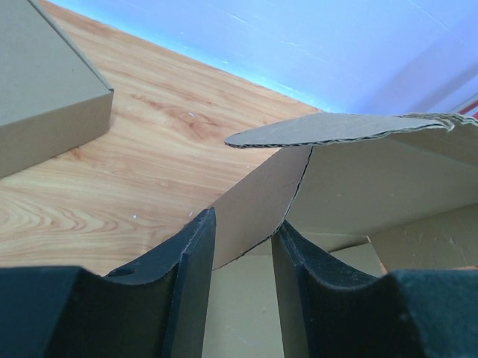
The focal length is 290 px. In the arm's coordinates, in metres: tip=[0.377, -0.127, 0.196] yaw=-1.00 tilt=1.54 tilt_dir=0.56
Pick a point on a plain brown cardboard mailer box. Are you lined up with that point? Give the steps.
Plain brown cardboard mailer box: at (55, 98)
Going straight down, the gripper lands at: (242, 217)
Error right in the image ≈ -0.139 m
Error up in the image ≈ 0.141 m
Image right, in the arm's axes = (cos(yaw), sin(yaw)) = (cos(-1.00), sin(-1.00)) = (0.540, -0.841)
Image up, in the arm's axes = (-sin(yaw), cos(yaw)) = (0.841, 0.540)
Move = error right × image right + error up × image up = -0.139 × (0.540, -0.841) + 0.141 × (0.841, 0.540) = (0.044, 0.193) m
Target = tip + move = (0.377, -0.127) + (0.044, 0.193) = (0.421, 0.066) m
Distance to move = √(0.044² + 0.193²) = 0.198 m
Lined up (within 0.02 m)? 0.198 ≥ 0.02, so no
